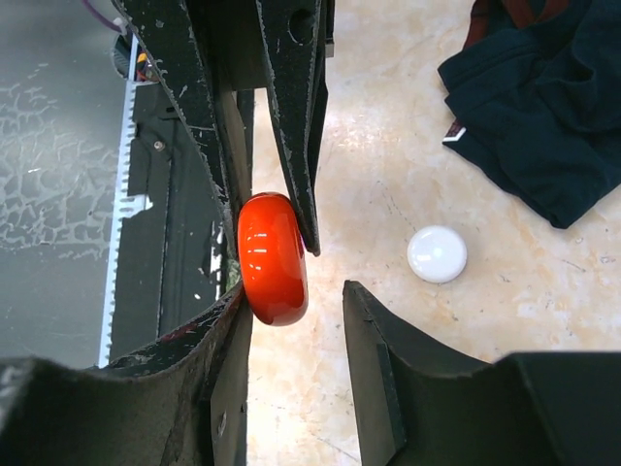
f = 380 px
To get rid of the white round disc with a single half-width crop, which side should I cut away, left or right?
right
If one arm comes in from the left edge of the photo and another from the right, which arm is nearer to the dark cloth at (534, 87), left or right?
right
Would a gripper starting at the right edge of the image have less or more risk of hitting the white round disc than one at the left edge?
more
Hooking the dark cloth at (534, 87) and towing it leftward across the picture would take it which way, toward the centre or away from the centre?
toward the centre
